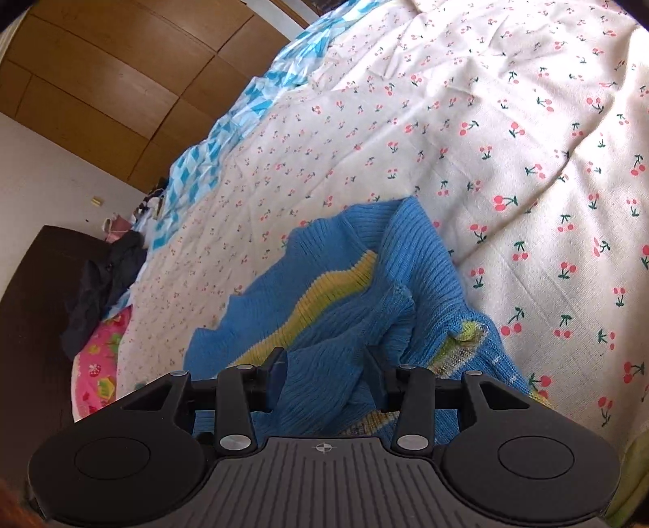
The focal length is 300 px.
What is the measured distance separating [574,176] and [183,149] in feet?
8.191

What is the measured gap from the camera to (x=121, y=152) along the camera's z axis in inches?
73.10

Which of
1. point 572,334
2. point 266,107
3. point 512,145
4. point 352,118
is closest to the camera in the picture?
point 572,334

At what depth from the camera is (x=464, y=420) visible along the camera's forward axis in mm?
72

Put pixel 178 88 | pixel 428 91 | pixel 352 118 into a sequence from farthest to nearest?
pixel 178 88 → pixel 352 118 → pixel 428 91

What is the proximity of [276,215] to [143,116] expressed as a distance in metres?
2.221

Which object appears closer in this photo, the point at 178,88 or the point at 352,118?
the point at 352,118

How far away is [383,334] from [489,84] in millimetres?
234

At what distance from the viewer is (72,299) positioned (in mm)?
867

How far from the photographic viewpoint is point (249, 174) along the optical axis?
509 millimetres

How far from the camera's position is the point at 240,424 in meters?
0.063

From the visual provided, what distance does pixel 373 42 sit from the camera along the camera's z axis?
425 mm

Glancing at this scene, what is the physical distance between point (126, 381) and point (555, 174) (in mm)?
841

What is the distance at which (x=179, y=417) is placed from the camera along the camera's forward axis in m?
0.066

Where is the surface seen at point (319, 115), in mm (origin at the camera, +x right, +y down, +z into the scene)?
(-10, -256, 418)

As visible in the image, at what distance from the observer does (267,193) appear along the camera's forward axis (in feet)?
1.400

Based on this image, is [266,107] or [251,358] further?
[266,107]

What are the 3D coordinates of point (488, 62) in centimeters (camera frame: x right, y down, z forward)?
(16.1, -21.5, 20.7)

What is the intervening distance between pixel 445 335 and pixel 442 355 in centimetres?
1.5

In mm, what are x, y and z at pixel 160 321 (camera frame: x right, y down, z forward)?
(-338, 83, 549)

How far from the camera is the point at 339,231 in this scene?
0.274 m

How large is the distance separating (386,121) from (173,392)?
1.114 ft

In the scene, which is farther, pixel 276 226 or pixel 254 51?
pixel 254 51
